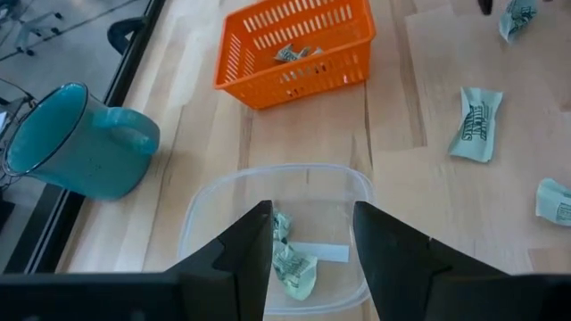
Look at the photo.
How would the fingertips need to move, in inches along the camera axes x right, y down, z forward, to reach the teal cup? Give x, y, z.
[-8.2, -1.4, 6.6]
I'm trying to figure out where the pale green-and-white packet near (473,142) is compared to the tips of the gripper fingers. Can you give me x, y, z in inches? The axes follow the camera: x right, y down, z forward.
[4.9, -1.4, 3.9]
